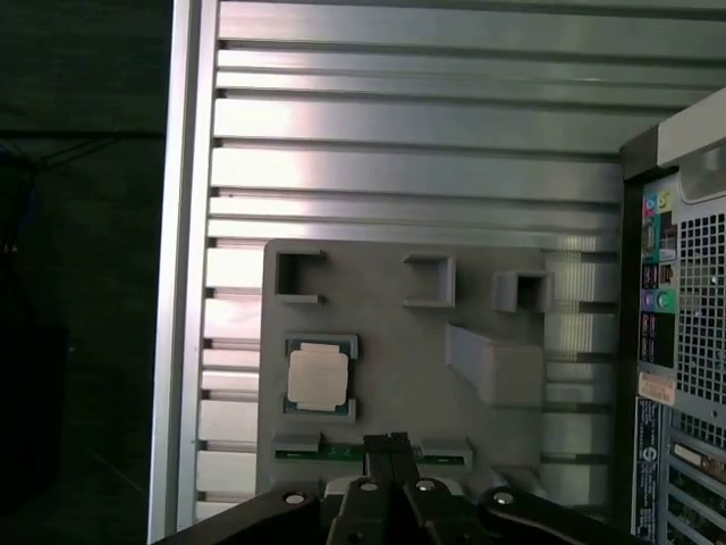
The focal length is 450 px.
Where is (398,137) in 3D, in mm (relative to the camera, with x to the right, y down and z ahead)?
(30, -110, 357)

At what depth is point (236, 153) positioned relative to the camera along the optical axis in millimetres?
357

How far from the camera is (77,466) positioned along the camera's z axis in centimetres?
117.5

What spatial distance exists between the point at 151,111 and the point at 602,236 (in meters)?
1.23

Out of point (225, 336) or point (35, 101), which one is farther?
point (35, 101)

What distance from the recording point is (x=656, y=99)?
356 mm

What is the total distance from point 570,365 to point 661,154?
16.4 cm

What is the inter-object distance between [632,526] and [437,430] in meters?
0.16

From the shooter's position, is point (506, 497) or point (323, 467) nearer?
point (506, 497)

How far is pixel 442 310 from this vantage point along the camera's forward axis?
0.35m

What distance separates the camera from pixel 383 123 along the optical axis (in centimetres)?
35.8

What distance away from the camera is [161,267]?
354 millimetres

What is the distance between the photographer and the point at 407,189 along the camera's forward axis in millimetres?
356

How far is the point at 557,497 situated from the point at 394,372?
163 mm

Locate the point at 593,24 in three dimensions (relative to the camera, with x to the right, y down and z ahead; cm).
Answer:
(18.8, -20.3, 35.8)

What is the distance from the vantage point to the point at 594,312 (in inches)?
13.95

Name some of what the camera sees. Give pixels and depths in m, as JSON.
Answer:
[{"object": "slatted aluminium table", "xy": [397, 126], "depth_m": 0.357}, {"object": "green strip", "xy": [319, 455], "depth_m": 0.322}]

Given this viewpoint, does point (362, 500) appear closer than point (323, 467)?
Yes
